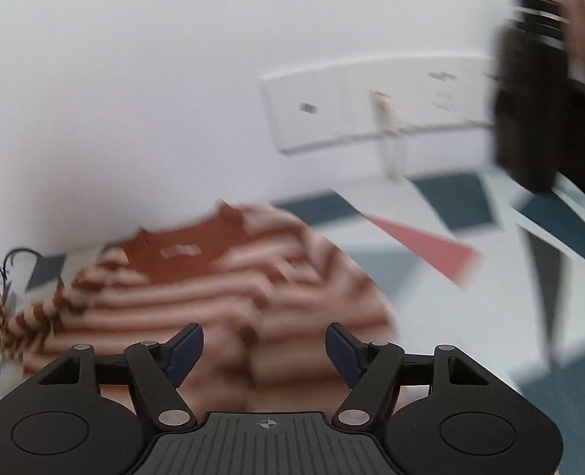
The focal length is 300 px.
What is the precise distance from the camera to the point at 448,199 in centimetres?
33.4

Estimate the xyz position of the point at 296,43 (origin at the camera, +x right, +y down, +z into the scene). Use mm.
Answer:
(9, -214, 294)

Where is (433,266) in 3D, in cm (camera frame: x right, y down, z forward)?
(13.0, 2.5, 26.3)

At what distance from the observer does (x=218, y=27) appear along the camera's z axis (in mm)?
279

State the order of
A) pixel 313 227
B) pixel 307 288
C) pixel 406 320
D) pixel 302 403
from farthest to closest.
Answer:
pixel 313 227 → pixel 307 288 → pixel 406 320 → pixel 302 403

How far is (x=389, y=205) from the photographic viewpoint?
34.8cm

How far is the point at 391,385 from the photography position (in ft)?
0.23

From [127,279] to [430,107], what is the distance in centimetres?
42.9

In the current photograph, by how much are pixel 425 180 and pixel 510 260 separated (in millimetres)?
163

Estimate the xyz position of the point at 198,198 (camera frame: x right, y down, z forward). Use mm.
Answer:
(-131, -55, 419)

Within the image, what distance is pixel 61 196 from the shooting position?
394mm

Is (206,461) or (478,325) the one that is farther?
(478,325)

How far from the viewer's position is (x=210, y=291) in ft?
0.99

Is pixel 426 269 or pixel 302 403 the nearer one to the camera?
pixel 302 403

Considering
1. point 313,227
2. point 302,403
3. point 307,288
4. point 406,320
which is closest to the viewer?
point 302,403

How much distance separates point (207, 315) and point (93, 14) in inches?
15.18

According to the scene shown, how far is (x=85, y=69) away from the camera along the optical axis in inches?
11.23

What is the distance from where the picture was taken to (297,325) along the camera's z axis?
0.24 metres

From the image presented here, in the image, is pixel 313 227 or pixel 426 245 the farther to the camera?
pixel 313 227

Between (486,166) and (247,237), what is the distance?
348 millimetres

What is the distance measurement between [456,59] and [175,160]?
378mm

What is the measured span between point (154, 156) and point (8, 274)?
1.618ft

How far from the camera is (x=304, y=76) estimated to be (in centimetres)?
31.8
